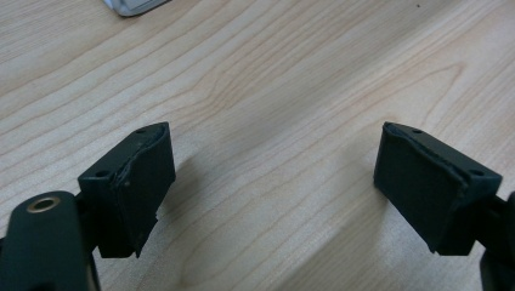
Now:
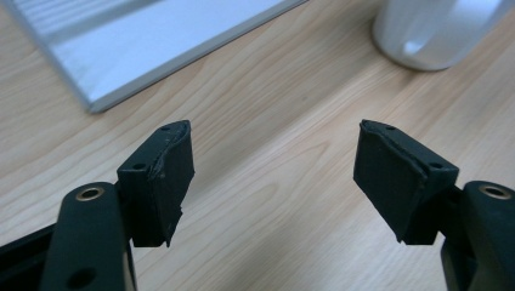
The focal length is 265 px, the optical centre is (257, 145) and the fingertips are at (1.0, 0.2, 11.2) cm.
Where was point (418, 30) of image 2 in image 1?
out of view
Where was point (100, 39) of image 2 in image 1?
out of view
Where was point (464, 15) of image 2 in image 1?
out of view
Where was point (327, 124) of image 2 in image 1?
[457, 39]
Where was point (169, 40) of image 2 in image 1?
out of view
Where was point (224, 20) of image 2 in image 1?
out of view
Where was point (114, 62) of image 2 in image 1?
out of view
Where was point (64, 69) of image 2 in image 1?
out of view
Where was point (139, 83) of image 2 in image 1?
out of view
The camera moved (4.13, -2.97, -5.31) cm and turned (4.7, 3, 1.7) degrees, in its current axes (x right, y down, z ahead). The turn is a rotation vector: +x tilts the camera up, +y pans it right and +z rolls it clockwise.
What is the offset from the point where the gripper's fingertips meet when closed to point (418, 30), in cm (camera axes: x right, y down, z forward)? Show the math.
Match in image 1: out of view, so can't triangulate
Depth by eye ≈ 20.0 cm
Right of the camera ≈ 12.3 cm
Down from the camera ≈ -8.8 cm
Offset = (right, down, depth) − fingertips = (12.3, -8.8, 20.0) − (1.0, 0.2, 11.2) = (11.3, -9.0, 8.8) cm
Between the fingers? no
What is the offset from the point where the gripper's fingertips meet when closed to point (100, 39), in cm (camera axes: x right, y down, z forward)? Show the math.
Match in image 1: out of view, so can't triangulate
Depth by eye ≈ 20.9 cm
Right of the camera ≈ -12.6 cm
Down from the camera ≈ -8.5 cm
Offset = (right, down, depth) − fingertips = (-12.6, -8.5, 20.9) − (1.0, 0.2, 11.2) = (-13.6, -8.7, 9.7) cm
Between the fingers? no
